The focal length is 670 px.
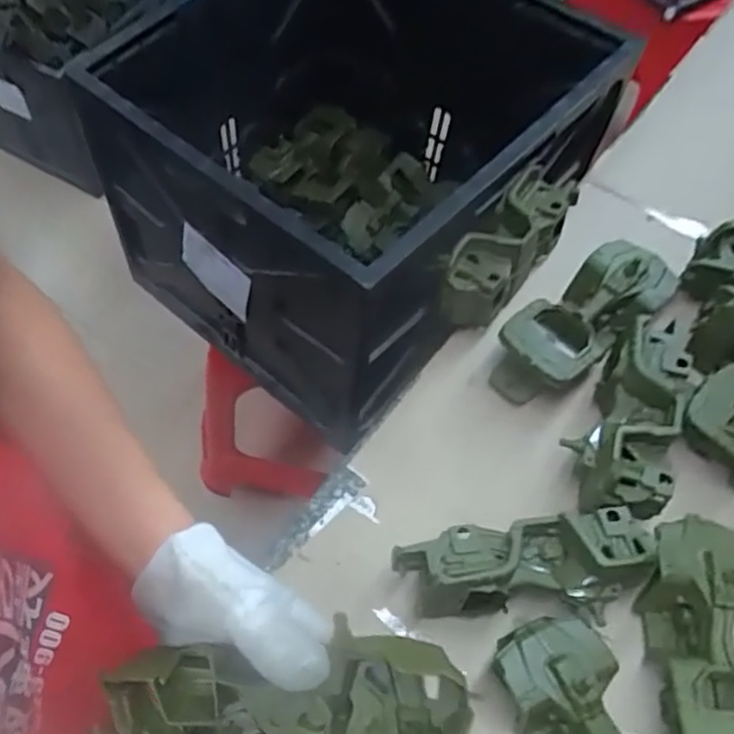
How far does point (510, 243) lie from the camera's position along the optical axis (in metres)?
0.661

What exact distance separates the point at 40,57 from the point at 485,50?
1.054 metres

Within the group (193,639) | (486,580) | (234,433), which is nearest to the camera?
(193,639)

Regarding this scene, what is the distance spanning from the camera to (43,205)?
1.645m

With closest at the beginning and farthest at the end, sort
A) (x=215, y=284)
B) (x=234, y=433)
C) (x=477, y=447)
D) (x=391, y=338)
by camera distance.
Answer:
(x=477, y=447)
(x=391, y=338)
(x=215, y=284)
(x=234, y=433)

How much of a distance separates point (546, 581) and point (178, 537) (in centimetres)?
31.3

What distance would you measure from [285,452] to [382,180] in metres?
0.474

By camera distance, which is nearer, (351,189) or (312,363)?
(312,363)

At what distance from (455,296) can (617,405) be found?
171 mm

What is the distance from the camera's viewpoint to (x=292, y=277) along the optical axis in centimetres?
70.8

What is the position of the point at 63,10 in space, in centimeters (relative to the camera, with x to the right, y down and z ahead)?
(-66.5, -76.2, 150.6)

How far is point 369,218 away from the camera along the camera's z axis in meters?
0.989

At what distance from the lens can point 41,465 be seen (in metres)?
0.333

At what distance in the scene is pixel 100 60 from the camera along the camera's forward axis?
0.759m

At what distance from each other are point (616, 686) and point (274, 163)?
2.662ft

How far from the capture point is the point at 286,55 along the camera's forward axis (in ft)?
3.407

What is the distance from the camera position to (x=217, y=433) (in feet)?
3.968

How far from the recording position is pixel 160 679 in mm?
306

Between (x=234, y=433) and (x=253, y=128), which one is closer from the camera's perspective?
(x=253, y=128)

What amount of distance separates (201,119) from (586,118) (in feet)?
1.626

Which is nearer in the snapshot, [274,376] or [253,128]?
[274,376]

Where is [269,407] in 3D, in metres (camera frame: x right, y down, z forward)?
(-0.169, 0.071, 1.142)

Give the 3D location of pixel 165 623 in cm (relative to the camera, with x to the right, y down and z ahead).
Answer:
(-10.4, 13.3, 32.3)
